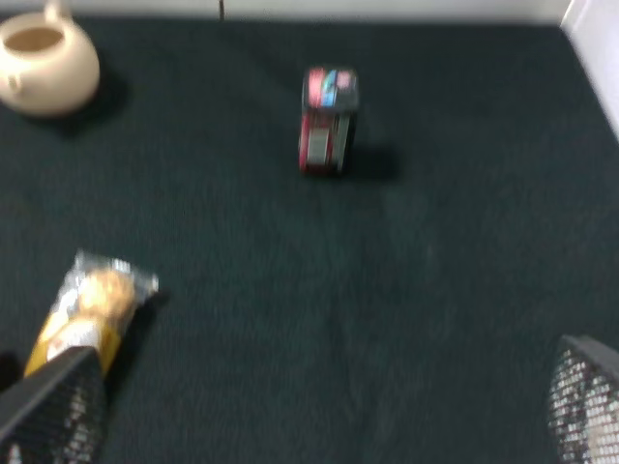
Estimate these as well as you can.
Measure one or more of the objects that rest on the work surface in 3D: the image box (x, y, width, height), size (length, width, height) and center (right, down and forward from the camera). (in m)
1. small red black box: [299, 67, 60, 106], [0.043, 0.040, 0.075], [0.013, -0.084, 0.468] m

